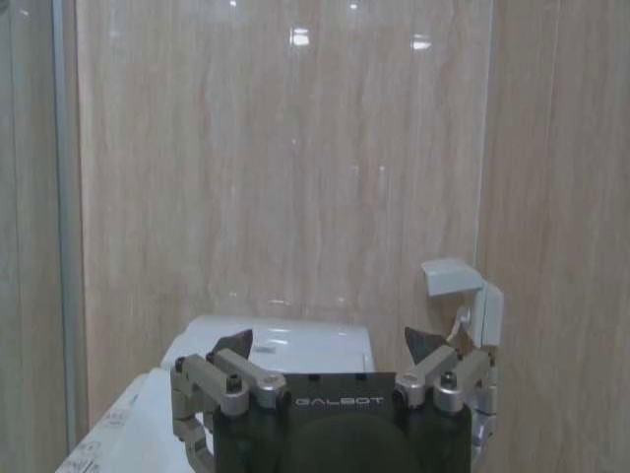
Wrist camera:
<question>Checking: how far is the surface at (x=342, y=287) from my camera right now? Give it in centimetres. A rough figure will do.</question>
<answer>It's 83 centimetres away.</answer>
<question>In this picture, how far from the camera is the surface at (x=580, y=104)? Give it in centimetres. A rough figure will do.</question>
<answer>That's 48 centimetres.</answer>
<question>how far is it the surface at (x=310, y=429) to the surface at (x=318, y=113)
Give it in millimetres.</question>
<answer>Straight line: 740 millimetres.</answer>
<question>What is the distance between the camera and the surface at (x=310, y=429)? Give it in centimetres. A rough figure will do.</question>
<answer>It's roughly 13 centimetres from the lens.</answer>
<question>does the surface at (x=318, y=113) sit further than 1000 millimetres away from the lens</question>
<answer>nope</answer>
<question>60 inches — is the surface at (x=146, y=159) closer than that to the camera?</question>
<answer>yep</answer>
